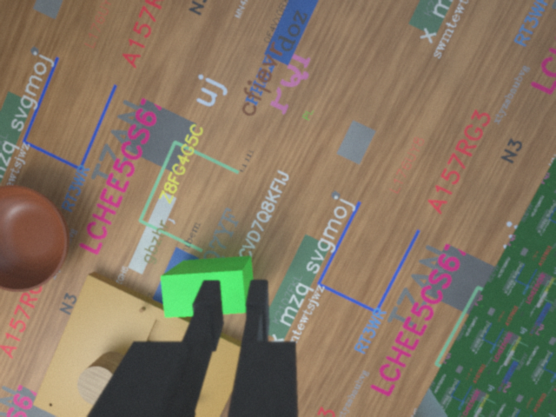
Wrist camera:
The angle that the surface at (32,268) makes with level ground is 32°.
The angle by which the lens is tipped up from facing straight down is 5°.
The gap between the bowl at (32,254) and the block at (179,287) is 12 cm.
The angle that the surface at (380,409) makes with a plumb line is 90°.
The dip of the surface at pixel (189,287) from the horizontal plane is 0°.
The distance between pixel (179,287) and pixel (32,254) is 21 cm.
